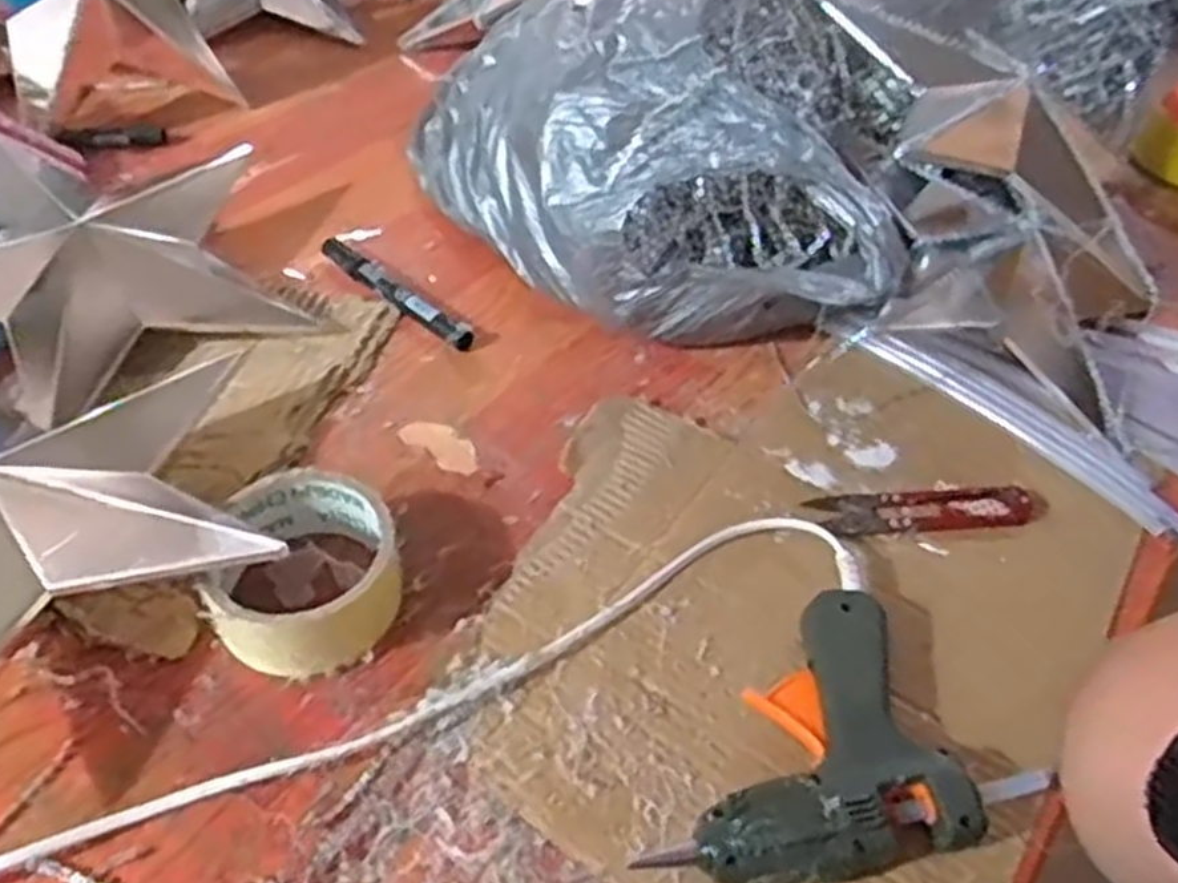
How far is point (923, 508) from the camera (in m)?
0.507
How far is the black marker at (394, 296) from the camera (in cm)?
62.3
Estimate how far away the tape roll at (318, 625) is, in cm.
45.5
